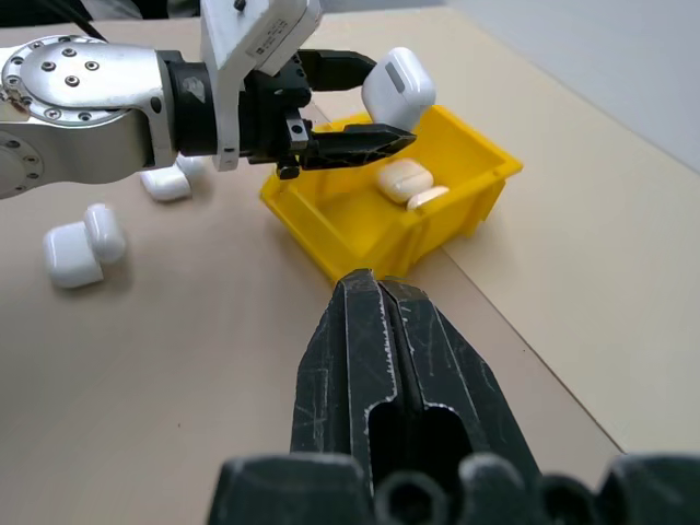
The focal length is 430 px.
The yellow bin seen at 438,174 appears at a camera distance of 39.2 centimeters.
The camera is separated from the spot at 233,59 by 19.3 centimeters.
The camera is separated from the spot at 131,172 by 22.9 centimeters.
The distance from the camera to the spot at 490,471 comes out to 5.2 centimeters.
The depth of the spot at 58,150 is 20.2 centimeters.
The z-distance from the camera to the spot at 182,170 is 35.7 centimeters.
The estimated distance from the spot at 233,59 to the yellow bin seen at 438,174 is 24.1 centimeters.
